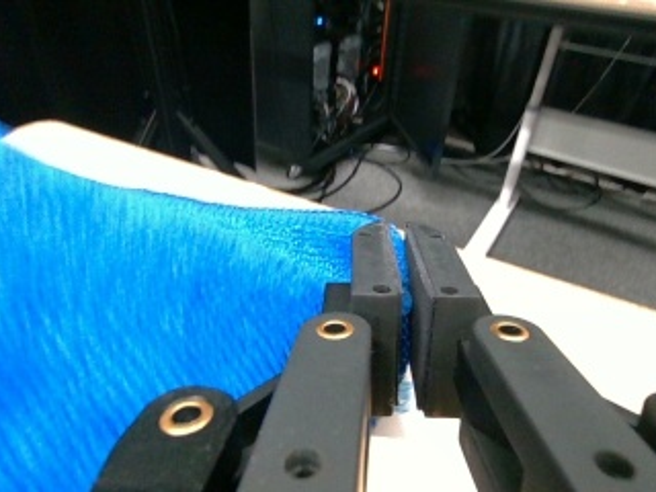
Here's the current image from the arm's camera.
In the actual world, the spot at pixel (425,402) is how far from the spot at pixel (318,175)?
approx. 1.65 metres
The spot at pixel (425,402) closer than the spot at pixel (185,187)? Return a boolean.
true
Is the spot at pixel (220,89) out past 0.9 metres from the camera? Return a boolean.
true
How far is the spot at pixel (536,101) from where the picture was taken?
approx. 1.29 metres
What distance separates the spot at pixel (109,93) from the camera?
approx. 1.43 metres
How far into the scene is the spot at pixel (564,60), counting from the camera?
approx. 1.47 metres
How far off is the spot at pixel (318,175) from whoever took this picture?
approx. 1.71 metres
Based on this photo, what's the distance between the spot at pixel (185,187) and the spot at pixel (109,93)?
approx. 1.20 metres
